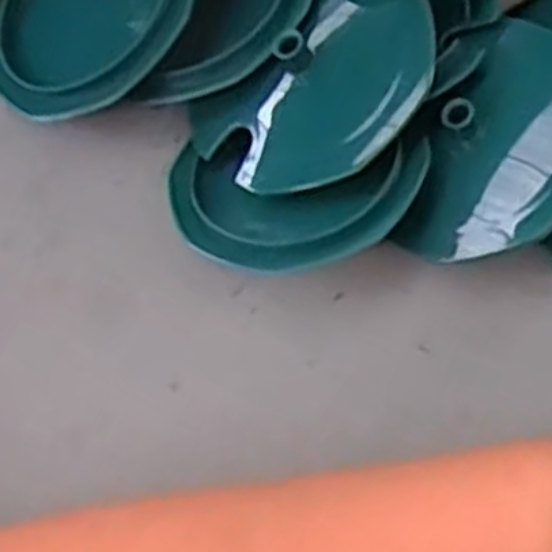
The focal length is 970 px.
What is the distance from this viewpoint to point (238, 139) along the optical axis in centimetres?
29.5

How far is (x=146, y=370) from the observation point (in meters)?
0.287

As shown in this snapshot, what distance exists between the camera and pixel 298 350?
288 mm

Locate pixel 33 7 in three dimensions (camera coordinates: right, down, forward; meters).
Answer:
(-0.078, -0.085, 0.325)

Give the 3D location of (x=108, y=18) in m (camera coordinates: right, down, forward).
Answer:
(-0.051, -0.077, 0.307)

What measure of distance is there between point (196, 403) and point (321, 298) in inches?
1.92

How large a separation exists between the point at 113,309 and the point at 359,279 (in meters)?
0.075

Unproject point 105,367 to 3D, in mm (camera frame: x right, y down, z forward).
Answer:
(-51, 28, 289)

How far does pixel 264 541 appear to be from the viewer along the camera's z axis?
0.700ft

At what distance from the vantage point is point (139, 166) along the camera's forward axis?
311mm

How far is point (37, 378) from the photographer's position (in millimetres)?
291

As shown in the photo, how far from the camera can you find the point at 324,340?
288 millimetres

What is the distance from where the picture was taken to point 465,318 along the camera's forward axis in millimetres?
288

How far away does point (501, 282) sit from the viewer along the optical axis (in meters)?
0.292
